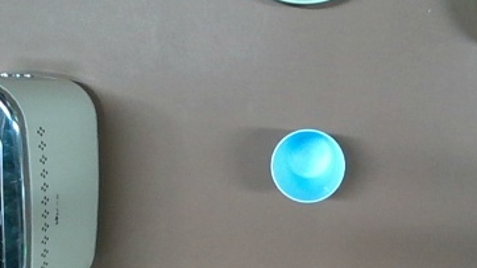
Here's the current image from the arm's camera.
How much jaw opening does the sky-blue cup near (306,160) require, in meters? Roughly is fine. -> For the sky-blue cup near (306,160), the width is 0.08 meters.
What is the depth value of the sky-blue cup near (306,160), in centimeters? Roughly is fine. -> The camera sees the sky-blue cup near (306,160) at a depth of 60 centimeters.
